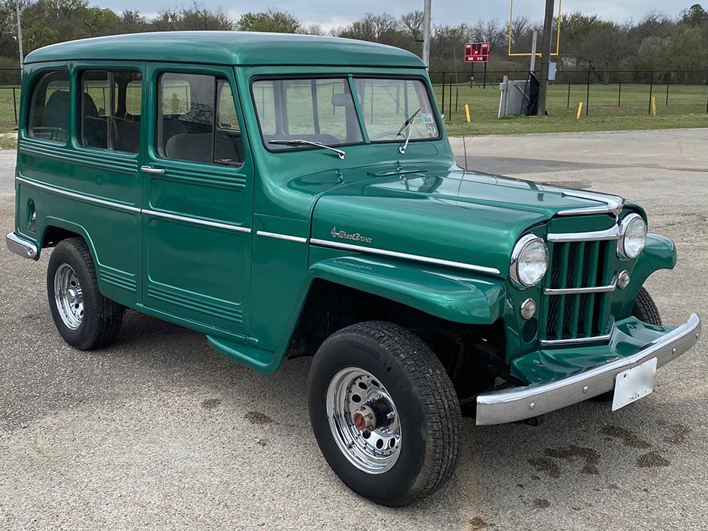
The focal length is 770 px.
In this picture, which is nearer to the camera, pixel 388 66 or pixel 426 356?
pixel 426 356

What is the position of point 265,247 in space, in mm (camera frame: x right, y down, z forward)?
(-438, -88, 3794)

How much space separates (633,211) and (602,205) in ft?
1.13

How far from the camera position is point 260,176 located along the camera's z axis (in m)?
3.78

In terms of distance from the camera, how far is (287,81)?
4046 mm

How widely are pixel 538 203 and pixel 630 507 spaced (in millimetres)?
1359

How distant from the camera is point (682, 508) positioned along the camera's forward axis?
10.7ft

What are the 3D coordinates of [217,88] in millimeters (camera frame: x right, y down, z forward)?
(-709, -920, 3988)

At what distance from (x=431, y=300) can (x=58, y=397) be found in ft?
8.21

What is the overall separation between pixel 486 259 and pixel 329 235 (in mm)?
782

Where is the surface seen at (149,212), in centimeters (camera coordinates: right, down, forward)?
(-116, -30, 436)

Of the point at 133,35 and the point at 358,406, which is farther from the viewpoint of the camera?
the point at 133,35

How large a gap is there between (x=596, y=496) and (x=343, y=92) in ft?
7.89

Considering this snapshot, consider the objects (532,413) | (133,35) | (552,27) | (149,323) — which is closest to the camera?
(532,413)

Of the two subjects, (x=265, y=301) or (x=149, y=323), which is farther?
(x=149, y=323)

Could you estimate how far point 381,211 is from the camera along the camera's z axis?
343 cm

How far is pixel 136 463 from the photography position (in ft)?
11.9

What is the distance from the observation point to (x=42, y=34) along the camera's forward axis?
58410 millimetres

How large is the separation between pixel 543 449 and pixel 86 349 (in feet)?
9.88

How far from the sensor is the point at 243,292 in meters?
3.93

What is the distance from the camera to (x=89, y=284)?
489 cm

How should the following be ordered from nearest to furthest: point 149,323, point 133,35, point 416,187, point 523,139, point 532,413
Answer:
point 532,413
point 416,187
point 133,35
point 149,323
point 523,139

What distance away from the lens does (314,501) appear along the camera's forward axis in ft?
10.9
